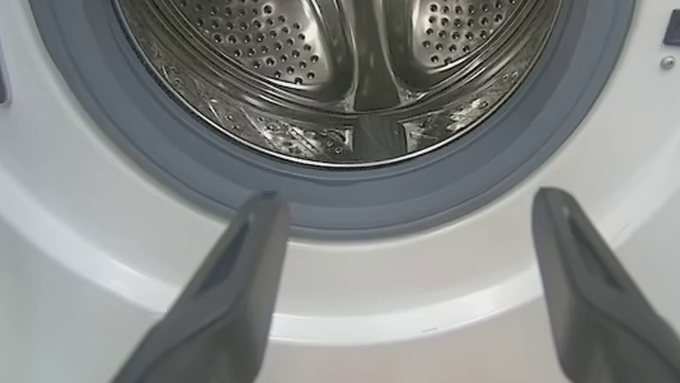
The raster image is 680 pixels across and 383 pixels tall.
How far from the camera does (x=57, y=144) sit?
0.396 meters

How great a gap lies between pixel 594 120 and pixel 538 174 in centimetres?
5.0

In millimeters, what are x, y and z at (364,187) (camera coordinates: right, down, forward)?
(17, -3, 405)

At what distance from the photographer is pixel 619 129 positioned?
14.53 inches

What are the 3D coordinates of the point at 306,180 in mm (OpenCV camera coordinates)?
(-20, -8, 409)

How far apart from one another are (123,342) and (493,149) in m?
0.287

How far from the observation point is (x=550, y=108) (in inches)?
14.56

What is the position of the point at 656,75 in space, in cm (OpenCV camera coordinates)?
(19.0, -6.9, 34.7)

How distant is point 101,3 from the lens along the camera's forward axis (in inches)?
13.88

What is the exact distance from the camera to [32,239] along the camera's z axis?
1.341ft

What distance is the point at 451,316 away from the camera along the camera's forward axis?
1.438 ft

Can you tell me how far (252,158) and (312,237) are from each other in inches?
2.64

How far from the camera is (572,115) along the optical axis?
0.369 metres

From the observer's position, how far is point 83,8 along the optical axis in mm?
345

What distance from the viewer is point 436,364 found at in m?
0.460
